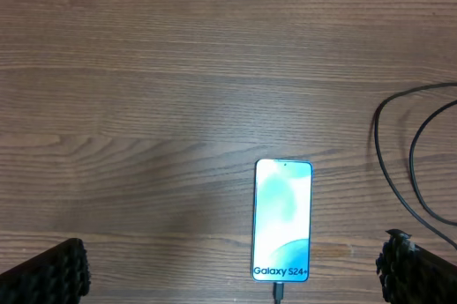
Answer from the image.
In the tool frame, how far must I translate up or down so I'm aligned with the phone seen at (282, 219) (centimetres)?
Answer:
down 17.0 centimetres
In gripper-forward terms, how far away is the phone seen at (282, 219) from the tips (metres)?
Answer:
about 0.226 metres
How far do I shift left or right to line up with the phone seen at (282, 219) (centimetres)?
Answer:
right 7.4 centimetres
